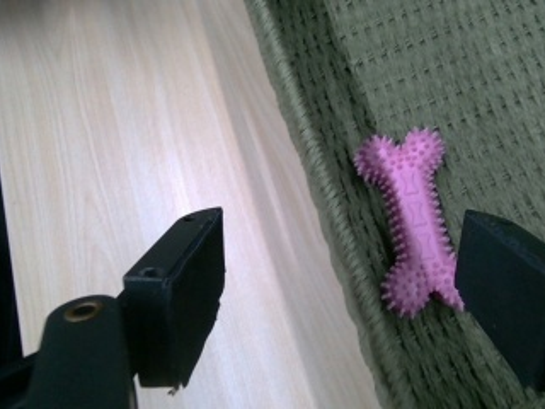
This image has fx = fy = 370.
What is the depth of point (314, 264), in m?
0.260
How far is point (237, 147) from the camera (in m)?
0.289
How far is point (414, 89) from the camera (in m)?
0.279
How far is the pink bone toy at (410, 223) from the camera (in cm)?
22.9
